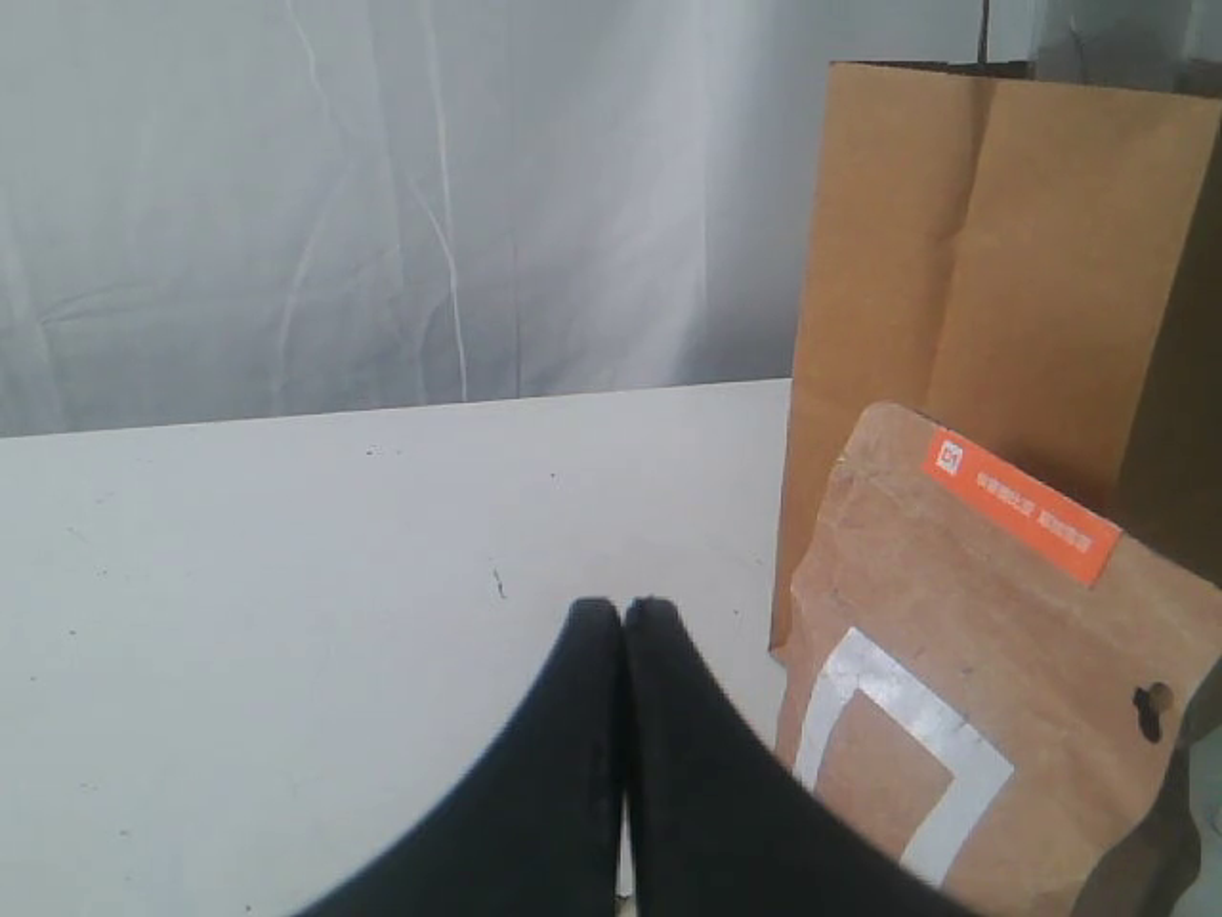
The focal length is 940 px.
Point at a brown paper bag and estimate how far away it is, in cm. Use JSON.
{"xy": [982, 639], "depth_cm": 25.4}
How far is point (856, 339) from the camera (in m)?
0.354
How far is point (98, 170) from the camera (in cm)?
70.4
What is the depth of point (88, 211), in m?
0.715
